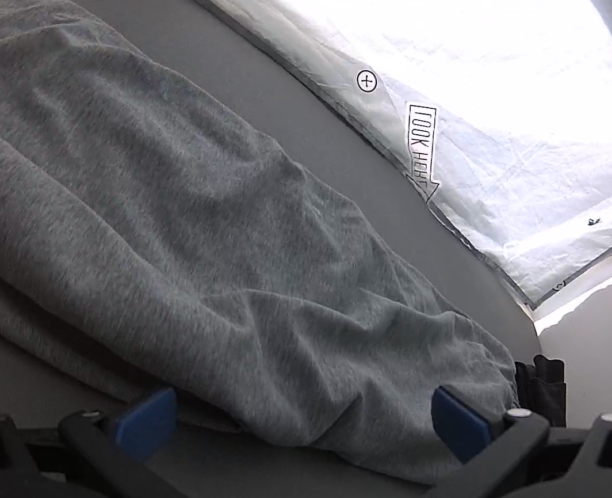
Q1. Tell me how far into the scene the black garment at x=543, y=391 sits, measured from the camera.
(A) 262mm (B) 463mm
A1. (B)

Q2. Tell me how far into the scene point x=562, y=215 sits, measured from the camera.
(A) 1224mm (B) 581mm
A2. (B)

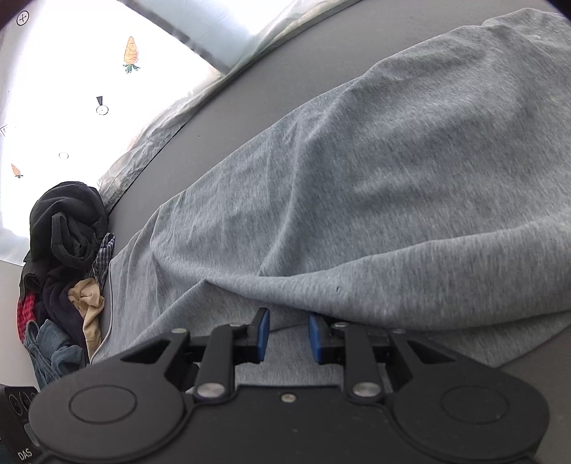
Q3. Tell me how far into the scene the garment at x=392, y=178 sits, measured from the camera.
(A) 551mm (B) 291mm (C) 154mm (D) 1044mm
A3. (C)

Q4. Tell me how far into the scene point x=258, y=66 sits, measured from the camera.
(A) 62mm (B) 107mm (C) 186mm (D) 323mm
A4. (D)

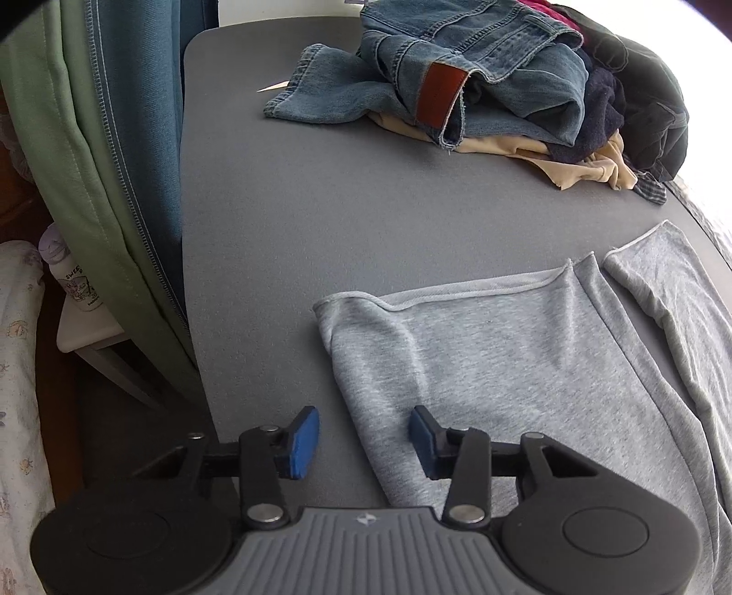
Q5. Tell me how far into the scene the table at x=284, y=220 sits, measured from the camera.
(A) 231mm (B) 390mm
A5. (A)

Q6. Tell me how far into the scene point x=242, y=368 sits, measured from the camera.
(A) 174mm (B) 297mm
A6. (A)

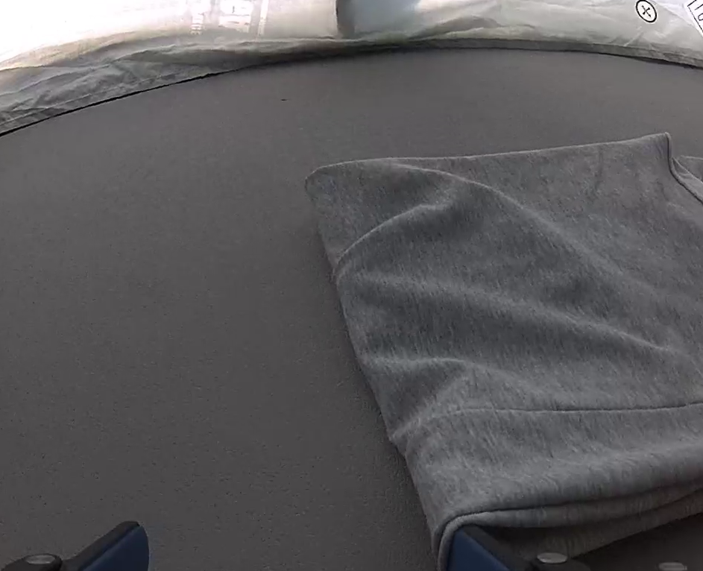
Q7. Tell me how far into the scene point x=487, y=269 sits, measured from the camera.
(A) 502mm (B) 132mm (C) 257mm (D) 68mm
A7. (C)

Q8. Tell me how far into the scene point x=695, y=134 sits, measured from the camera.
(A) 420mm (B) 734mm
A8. (A)

